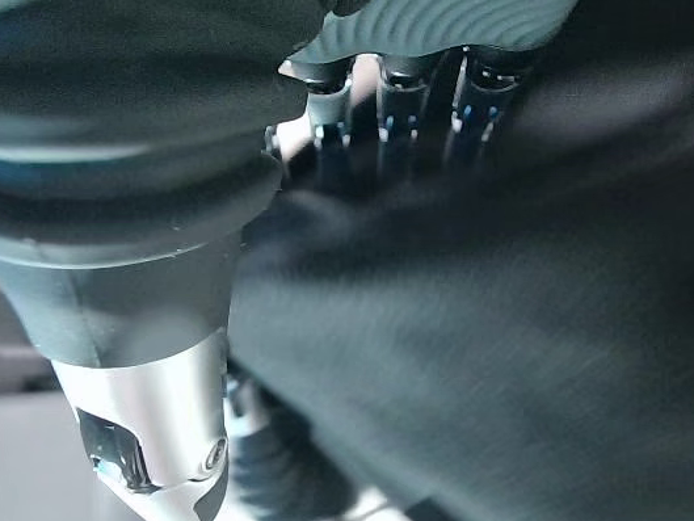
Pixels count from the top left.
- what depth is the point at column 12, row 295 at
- 6.1cm.
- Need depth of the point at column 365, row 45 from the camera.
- 9.6cm.
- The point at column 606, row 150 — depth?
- 11.0cm.
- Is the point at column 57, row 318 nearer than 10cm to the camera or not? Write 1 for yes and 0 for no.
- 1
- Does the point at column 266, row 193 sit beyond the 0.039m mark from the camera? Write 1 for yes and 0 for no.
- 1
